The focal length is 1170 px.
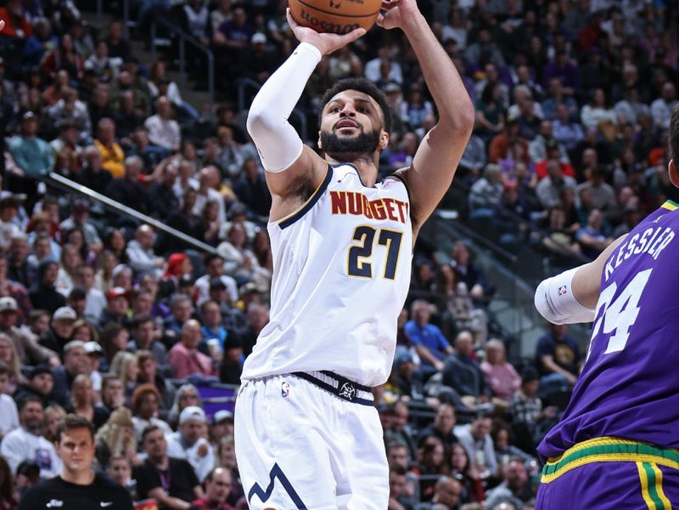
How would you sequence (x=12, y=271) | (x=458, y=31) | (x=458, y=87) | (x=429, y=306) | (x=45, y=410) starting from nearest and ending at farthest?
(x=458, y=87) → (x=45, y=410) → (x=12, y=271) → (x=429, y=306) → (x=458, y=31)

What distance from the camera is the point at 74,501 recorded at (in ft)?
24.7

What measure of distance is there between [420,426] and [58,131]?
5.73 m

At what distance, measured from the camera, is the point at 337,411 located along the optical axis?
4438 millimetres

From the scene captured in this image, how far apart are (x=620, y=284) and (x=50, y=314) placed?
8811 millimetres

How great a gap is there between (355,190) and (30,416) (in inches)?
224

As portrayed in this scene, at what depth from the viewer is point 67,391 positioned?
10.4 meters

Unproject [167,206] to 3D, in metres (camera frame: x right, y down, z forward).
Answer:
(-2.13, -0.60, 14.46)

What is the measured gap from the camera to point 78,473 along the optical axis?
7.57m

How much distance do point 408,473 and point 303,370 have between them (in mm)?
6815

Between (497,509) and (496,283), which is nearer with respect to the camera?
(497,509)

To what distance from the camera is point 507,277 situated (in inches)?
616

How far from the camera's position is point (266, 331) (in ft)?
15.1

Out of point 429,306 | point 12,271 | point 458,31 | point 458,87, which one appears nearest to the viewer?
point 458,87

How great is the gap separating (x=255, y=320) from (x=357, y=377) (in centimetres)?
812

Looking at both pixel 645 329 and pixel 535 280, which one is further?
pixel 535 280

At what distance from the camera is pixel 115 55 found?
55.1 feet

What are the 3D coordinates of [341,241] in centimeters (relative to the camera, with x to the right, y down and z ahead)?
(1, -5, 457)

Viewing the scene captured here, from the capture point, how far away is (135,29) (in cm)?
1831

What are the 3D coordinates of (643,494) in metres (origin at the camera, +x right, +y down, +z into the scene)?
(0.83, 0.65, 3.19)

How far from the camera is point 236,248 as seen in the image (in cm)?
1406

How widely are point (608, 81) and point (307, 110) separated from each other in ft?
22.5

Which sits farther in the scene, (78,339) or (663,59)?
(663,59)
